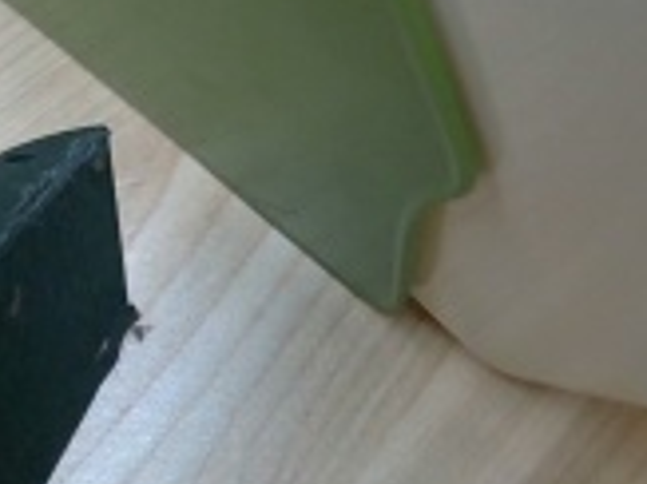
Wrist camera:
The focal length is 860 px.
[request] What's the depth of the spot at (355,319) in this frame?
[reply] Looks like 6.5 in.
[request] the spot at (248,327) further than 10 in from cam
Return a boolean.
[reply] false
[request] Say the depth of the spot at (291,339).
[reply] I'd say 6.5 in.
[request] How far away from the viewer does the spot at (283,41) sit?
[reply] The depth is 5.1 in.
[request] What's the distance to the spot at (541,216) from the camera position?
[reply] Roughly 4.6 in.
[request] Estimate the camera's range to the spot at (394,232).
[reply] I'd estimate 5.6 in.
